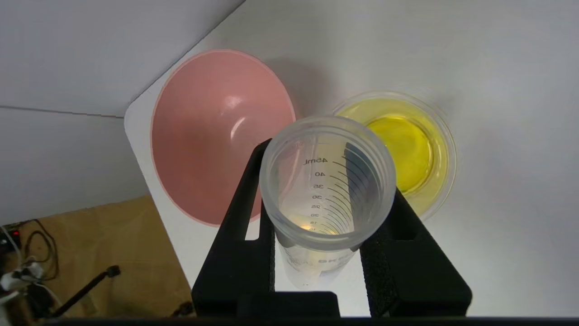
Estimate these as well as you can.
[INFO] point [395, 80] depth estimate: 26.0 centimeters
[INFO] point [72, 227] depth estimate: 168.0 centimeters
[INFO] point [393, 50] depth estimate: 25.9 centimeters
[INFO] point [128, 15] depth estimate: 26.0 centimeters
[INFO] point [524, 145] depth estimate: 22.5 centimeters
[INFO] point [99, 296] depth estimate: 162.0 centimeters
